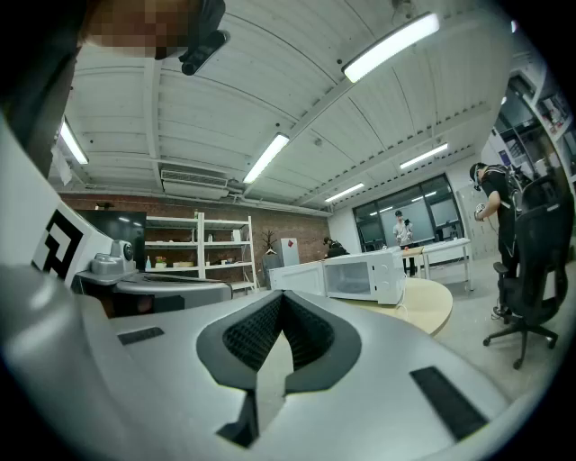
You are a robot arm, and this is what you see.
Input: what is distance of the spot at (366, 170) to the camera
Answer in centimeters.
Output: Maybe 279.1 cm.
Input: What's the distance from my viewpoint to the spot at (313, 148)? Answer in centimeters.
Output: Roughly 234.0 cm from the viewpoint.
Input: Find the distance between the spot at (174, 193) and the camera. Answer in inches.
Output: It's roughly 94.9 in from the lens.
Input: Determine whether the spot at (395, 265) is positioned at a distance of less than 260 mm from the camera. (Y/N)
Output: N
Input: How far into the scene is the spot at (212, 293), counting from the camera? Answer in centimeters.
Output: It's 10.4 cm away.
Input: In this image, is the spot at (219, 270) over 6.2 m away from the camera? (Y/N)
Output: N
